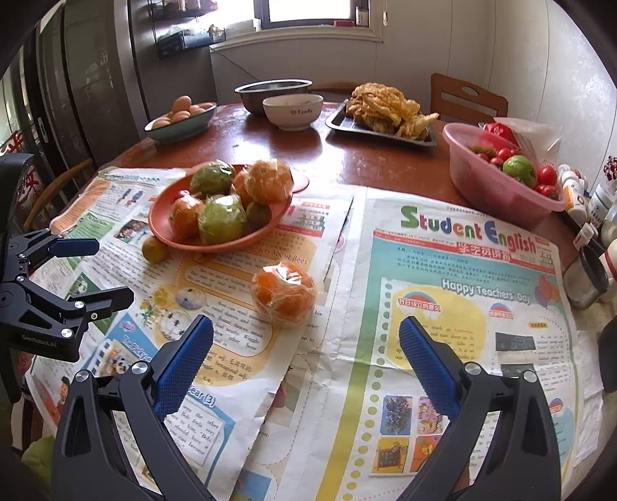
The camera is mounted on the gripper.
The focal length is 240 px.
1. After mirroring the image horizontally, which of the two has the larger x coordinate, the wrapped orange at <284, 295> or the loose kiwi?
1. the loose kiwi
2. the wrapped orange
1
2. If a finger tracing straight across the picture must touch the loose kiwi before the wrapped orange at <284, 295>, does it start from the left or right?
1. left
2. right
1
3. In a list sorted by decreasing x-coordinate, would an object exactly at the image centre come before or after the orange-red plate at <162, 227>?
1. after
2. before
2
